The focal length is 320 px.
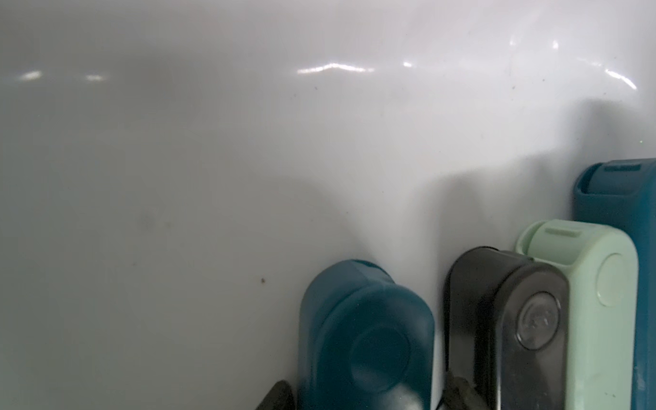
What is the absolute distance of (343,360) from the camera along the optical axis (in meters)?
0.070

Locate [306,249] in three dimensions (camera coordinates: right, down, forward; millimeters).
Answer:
(-5, 11, 88)

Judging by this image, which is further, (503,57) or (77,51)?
(503,57)

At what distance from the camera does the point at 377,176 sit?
0.298 feet

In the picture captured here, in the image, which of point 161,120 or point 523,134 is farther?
point 523,134

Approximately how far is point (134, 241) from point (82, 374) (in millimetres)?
31

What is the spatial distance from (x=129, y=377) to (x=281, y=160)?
0.061 metres

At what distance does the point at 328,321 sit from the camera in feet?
0.235

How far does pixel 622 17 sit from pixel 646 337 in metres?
0.100

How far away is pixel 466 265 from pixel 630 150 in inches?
3.39

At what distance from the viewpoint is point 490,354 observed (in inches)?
3.06

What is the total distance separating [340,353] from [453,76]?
77 mm

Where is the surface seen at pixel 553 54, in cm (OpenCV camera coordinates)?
(7.3, -4.6, 9.8)

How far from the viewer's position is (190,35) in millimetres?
74

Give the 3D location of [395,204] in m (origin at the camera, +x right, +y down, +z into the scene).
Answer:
(0.020, 0.000, 0.093)

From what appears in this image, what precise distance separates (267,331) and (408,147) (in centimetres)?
6.2

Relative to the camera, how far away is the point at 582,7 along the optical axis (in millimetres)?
95

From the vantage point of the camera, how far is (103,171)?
0.077 meters

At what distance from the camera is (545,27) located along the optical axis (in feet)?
0.309

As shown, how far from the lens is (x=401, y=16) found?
8.3 centimetres
